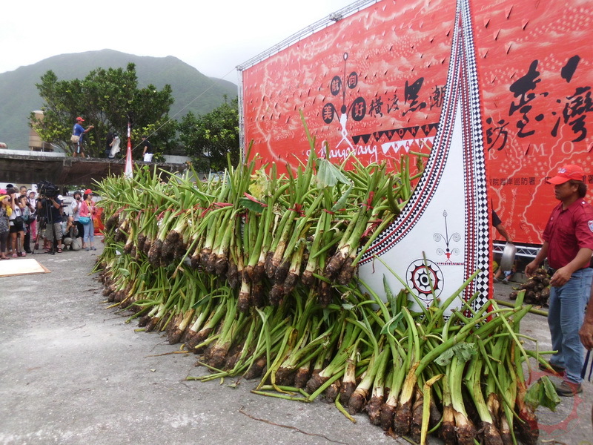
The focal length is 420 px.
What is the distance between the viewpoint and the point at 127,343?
385 cm

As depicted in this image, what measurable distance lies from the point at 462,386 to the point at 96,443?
203 cm

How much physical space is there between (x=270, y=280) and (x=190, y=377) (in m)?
0.89

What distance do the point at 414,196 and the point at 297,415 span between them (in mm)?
1565

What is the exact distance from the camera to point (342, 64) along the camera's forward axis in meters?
7.73

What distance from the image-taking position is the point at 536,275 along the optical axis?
5820 millimetres

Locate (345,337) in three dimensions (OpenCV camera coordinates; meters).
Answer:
(0.33, 0.78, 2.87)

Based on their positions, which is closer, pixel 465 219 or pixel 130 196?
pixel 465 219

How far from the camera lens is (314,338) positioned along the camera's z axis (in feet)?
9.58

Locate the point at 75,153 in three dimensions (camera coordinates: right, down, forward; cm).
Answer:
(-700, -219, 1338)

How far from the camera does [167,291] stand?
429cm

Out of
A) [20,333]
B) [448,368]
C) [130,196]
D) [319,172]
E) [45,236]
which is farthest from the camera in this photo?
[45,236]

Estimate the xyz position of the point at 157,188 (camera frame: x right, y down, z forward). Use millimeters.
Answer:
(-1624, -403, 4941)

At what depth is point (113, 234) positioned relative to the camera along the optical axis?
6.25m

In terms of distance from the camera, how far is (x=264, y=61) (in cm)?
980

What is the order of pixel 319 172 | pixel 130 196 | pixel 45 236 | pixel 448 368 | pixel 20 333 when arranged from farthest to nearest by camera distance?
pixel 45 236
pixel 130 196
pixel 20 333
pixel 319 172
pixel 448 368

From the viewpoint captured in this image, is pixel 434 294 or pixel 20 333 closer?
pixel 434 294

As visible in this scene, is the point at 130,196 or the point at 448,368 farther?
the point at 130,196

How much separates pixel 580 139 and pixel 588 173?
405 millimetres

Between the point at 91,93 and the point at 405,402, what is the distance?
933 inches

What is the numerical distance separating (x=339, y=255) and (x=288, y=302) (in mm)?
656

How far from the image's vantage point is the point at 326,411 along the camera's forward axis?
2.59 metres

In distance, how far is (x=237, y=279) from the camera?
123 inches
